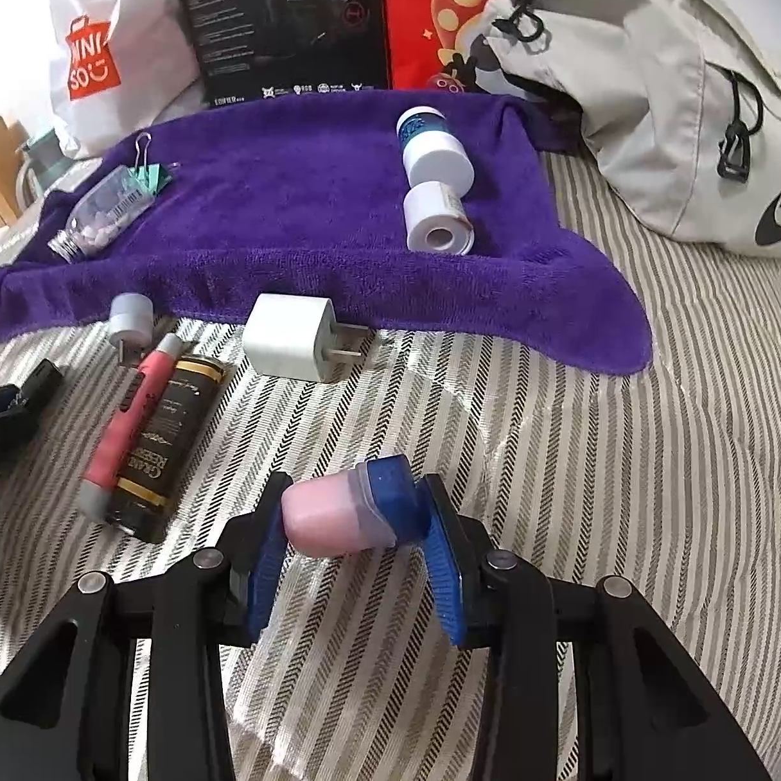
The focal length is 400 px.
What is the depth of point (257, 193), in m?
0.23
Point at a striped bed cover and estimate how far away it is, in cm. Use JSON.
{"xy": [666, 486], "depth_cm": 11.3}
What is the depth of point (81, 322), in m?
0.19
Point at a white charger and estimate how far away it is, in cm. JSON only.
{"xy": [295, 338], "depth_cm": 13.6}
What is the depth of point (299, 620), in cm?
10.8
